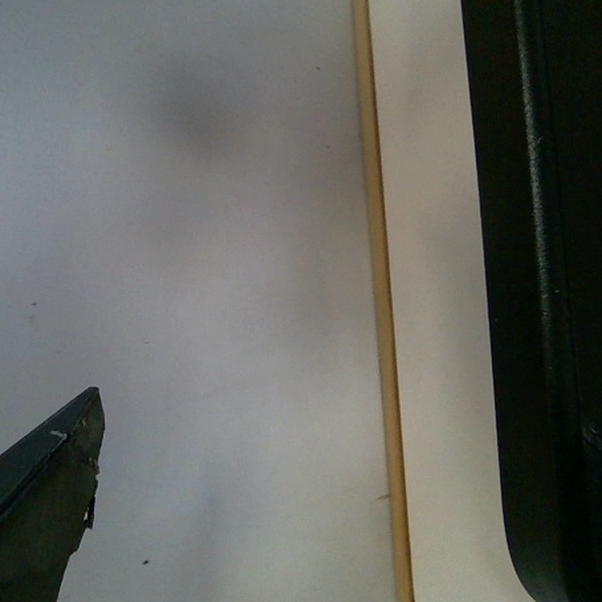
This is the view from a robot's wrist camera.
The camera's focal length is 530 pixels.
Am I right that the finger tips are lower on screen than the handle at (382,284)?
yes

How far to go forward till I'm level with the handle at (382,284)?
about 5.7 in

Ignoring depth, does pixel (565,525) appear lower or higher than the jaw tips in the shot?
lower

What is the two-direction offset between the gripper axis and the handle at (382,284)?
1.8 in to the right, 2.1 in down

